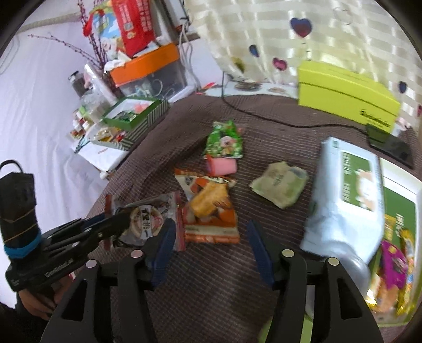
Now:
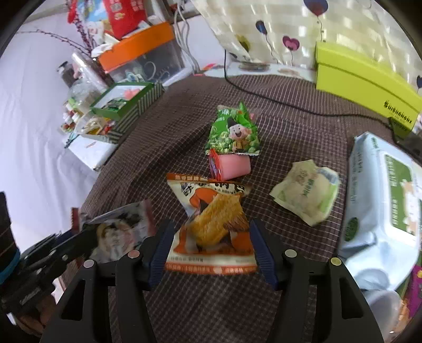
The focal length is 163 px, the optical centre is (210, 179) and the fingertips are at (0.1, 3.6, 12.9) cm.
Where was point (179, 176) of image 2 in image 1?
[183, 172]
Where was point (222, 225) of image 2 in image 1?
[212, 202]
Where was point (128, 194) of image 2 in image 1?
[141, 188]
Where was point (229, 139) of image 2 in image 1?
[220, 147]
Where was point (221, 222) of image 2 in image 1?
[212, 200]
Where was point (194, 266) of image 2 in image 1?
[192, 234]
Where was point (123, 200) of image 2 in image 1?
[137, 193]
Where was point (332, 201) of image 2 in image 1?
[299, 191]
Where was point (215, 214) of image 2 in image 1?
[208, 195]
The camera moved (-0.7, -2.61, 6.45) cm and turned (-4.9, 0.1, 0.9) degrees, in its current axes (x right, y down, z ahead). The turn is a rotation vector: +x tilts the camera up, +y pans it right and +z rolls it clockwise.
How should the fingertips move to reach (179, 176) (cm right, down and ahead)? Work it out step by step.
Same point in image 1: (183, 172)
Lens distortion: small
Corrected for the turn = (183, 172) rotated by (4.9, -0.1, -0.9) degrees = (182, 158)
Disparity in y = 158 − 176 = -18 px
Pixels from centre = 158 − 179 = -21 px
Depth = (focal length × move down − pixels from centre × move ahead) ÷ disparity = (163 × (-2.61) − (-21) × 6.45) ÷ (-18) = (-425.43 − (-135.45)) ÷ (-18) = -289.98 ÷ (-18) = 16.1 cm
Right of the camera = (x − centre x) × depth ÷ focal length = (179 − 210) × 16.1 ÷ 163 = -3.1 cm
Down from the camera = (y − centre y) × depth ÷ focal length = (176 − 179) × 16.1 ÷ 163 = -0.3 cm
Offset = (right, down, depth) − fingertips = (-3.1, -0.3, 16.1) − (0.1, 3.6, 12.9) = (-3.2, -3.9, 3.2) cm
Would closing now pinch that exact spot? no
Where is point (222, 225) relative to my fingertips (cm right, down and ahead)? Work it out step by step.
Same point in image 1: (212, 202)
Lens distortion: small
Corrected for the turn = (212, 202) rotated by (4.9, -0.1, -0.9) degrees = (212, 188)
Disparity in y = 188 − 225 = -37 px
Pixels from centre = 188 − 179 = 9 px
Depth = (focal length × move down − pixels from centre × move ahead) ÷ disparity = (163 × (-2.61) − 9 × 6.45) ÷ (-37) = (-425.43 − 58.05) ÷ (-37) = -483.48 ÷ (-37) = 13.1 cm
Right of the camera = (x − centre x) × depth ÷ focal length = (222 − 210) × 13.1 ÷ 163 = 1.0 cm
Down from the camera = (y − centre y) × depth ÷ focal length = (225 − 179) × 13.1 ÷ 163 = 3.7 cm
Offset = (right, down, depth) − fingertips = (1.0, 3.7, 13.1) − (0.1, 3.6, 12.9) = (0.9, 0.1, 0.2) cm
Would closing now pinch that exact spot? yes
